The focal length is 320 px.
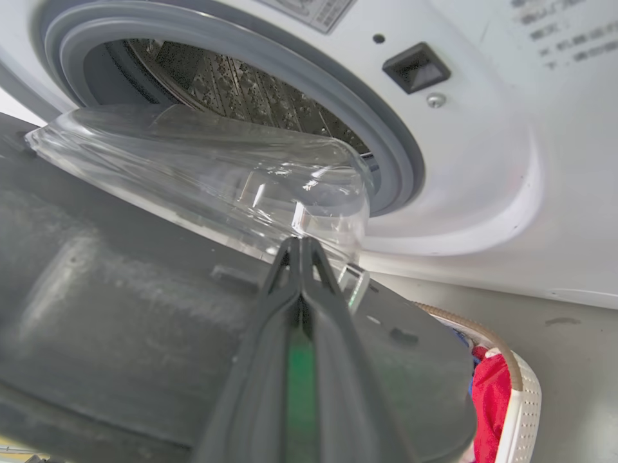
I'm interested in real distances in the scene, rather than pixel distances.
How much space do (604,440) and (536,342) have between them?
0.444 feet

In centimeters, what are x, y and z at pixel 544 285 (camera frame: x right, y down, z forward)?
(27.5, 6.3, 37.8)

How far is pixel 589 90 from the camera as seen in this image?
0.110 m

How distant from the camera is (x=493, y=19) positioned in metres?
0.098

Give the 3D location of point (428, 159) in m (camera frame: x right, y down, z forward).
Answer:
(0.083, -0.051, 0.224)

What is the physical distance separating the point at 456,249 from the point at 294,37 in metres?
0.280

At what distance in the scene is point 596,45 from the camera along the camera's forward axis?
94 millimetres

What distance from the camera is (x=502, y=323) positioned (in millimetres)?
521

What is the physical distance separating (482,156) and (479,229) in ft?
0.405

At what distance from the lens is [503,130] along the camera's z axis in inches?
6.64

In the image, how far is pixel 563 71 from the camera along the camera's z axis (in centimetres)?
10.6

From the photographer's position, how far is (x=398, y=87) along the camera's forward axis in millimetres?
164

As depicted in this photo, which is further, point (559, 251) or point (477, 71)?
point (559, 251)

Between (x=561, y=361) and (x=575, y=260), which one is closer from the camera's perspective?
(x=575, y=260)

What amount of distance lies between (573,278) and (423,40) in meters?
0.311

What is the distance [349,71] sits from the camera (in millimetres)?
165

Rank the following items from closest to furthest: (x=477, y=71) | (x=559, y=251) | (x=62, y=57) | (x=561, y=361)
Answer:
1. (x=477, y=71)
2. (x=62, y=57)
3. (x=559, y=251)
4. (x=561, y=361)

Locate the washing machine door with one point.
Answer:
(47, 290)
